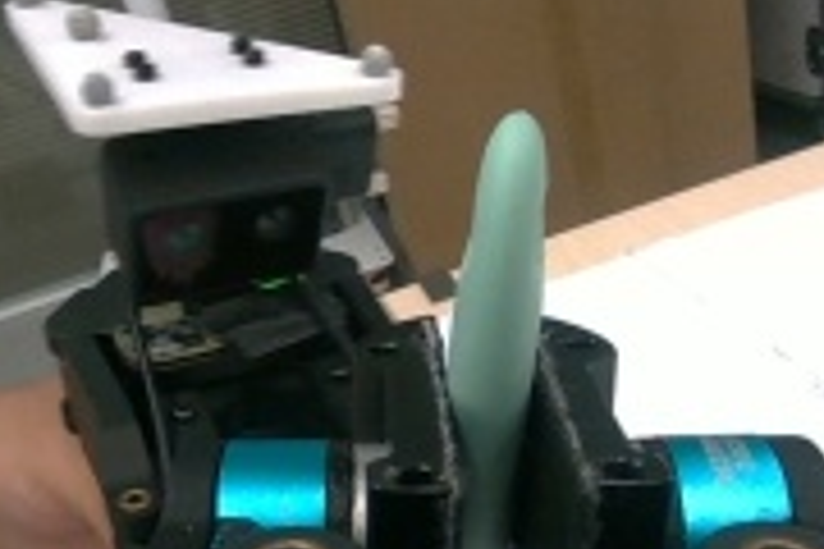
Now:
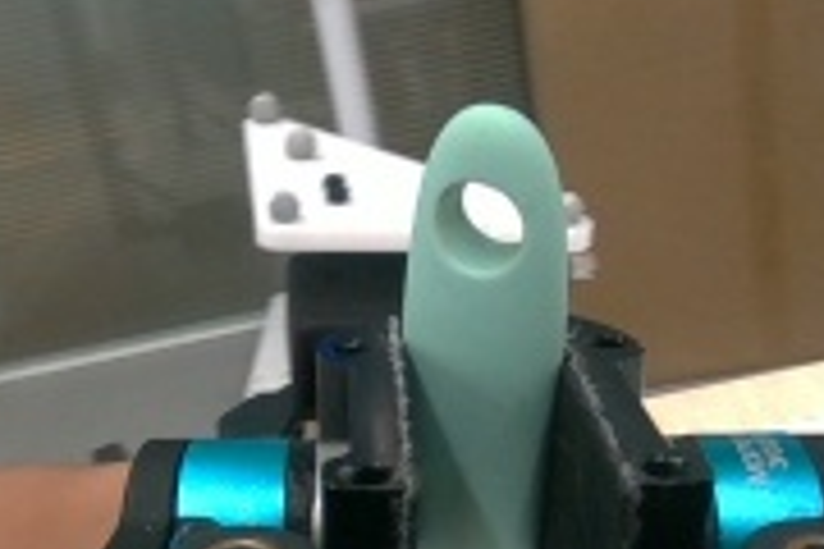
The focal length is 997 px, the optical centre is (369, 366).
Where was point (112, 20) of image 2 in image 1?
out of view
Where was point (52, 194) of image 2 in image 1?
out of view
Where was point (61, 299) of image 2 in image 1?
out of view
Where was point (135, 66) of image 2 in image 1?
out of view
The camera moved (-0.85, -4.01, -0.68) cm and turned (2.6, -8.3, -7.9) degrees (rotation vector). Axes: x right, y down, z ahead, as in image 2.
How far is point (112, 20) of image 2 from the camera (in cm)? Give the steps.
Same point in image 1: out of view, so can't triangulate
Estimated depth ≈ 239.6 cm
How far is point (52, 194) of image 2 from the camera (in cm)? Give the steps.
Same point in image 1: out of view, so can't triangulate
Estimated depth ≈ 254.5 cm
